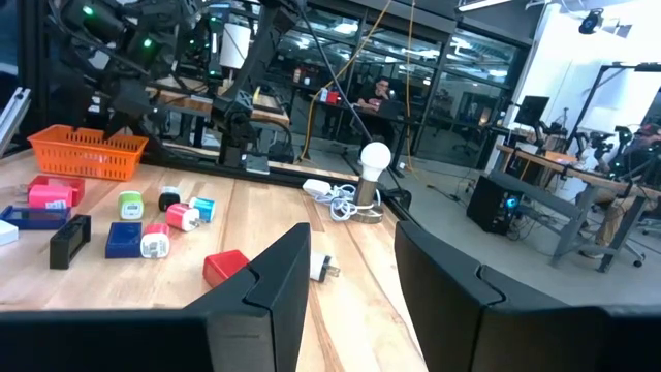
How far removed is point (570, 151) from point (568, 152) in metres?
0.018

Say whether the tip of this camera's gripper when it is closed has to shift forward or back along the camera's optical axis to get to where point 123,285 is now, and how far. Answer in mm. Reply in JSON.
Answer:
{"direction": "forward", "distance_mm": 242}

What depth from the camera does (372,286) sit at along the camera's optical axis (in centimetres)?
45.5

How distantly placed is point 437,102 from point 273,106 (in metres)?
3.174

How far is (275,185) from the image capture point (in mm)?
755

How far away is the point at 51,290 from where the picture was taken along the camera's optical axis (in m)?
0.321

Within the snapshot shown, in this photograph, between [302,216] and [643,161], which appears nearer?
[302,216]

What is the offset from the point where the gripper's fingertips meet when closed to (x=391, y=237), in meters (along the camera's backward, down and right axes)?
(-0.519, 0.075, 0.105)

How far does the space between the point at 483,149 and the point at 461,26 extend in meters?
1.596

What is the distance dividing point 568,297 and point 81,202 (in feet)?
8.869

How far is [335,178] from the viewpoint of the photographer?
0.839 metres

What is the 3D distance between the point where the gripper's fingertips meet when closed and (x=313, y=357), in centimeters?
25.8

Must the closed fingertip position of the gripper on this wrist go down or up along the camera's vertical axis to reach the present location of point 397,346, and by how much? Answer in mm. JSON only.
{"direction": "down", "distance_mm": 153}

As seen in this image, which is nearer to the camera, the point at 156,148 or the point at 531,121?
the point at 156,148

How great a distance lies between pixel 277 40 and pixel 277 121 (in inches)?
36.10

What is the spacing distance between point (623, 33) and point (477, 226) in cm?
301.3

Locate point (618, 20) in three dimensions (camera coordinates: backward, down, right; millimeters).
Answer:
(-3850, -1920, 3321)

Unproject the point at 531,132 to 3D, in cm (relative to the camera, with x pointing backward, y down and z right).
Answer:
(-335.2, -54.2, 201.8)

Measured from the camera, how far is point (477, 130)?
14.616ft

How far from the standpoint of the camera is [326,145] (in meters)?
4.270

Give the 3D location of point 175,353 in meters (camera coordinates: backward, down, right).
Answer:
(-0.035, 0.017, -0.016)

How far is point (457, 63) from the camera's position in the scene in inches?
167.28

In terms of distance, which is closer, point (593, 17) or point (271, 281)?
point (271, 281)

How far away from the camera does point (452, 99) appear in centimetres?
436.7

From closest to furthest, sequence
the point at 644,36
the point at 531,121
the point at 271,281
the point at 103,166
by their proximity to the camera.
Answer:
the point at 271,281
the point at 103,166
the point at 531,121
the point at 644,36

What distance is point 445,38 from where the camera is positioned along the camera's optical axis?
3.963 m

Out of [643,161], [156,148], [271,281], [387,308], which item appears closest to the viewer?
[271,281]
